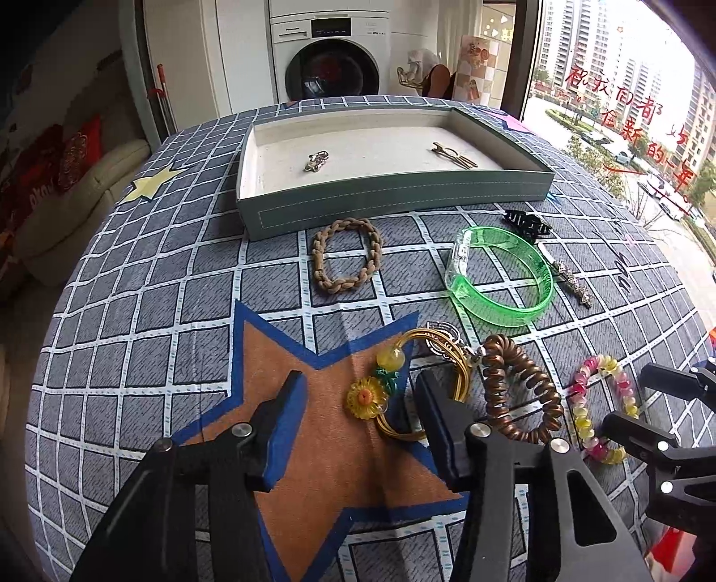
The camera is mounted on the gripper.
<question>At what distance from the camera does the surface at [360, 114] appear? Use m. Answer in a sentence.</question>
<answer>Along the camera's viewing axis, the surface at [360, 114] is 0.302 m out.</answer>
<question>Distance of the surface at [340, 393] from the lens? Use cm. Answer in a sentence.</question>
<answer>From the viewpoint of this photo, the surface at [340, 393] is 12.5 cm away.</answer>
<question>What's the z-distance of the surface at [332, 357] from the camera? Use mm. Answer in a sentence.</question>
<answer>The z-distance from the camera to the surface at [332, 357] is 136 mm.</answer>
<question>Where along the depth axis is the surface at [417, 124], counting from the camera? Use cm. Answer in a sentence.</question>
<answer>From the viewpoint of this photo, the surface at [417, 124] is 33.0 cm away.</answer>
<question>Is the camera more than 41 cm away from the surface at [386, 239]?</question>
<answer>No.</answer>
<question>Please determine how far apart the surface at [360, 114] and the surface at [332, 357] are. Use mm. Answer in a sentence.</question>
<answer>A straight line from the surface at [360, 114] to the surface at [332, 357] would be 325 mm long.</answer>
